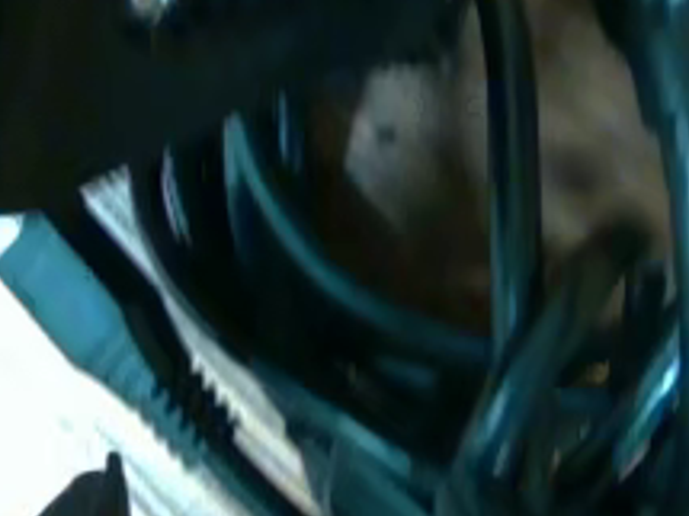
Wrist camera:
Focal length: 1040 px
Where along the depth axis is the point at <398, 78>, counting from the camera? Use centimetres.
16.8 cm
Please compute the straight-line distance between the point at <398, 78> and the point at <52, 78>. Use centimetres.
9.7 cm
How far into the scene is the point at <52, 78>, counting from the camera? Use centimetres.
7.8 cm
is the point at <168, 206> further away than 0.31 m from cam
nope
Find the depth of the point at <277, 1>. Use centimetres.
10.5 cm
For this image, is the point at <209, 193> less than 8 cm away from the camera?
nope
